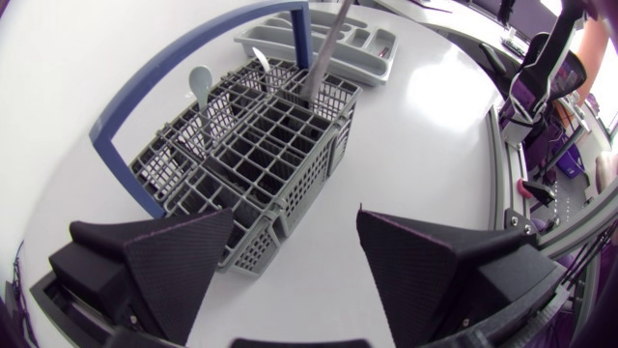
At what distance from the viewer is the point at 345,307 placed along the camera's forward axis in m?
0.199

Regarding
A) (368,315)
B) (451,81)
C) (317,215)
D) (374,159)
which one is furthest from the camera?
(451,81)

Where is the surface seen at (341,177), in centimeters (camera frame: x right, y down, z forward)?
(5.7, 2.7, 29.6)

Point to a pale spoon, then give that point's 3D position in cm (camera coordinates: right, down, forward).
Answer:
[201,82], at (-9.4, -7.1, 18.5)

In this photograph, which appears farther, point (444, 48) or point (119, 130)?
point (444, 48)

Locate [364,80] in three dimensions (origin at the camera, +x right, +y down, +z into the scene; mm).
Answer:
(128, -153, 403)

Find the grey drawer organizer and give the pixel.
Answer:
(372, 53)

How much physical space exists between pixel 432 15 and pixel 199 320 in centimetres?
138.6

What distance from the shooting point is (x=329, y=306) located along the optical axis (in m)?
0.201

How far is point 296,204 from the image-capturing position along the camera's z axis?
8.42 inches

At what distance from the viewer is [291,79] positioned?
8.94 inches

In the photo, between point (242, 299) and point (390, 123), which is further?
point (390, 123)

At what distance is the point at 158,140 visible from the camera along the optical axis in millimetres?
187

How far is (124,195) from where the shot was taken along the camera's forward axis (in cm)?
27.9

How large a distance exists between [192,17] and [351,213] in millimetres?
745

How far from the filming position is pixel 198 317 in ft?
0.617

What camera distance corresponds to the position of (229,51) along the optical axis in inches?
20.36

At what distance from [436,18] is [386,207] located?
1.109 meters

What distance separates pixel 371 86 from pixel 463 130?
0.212 meters
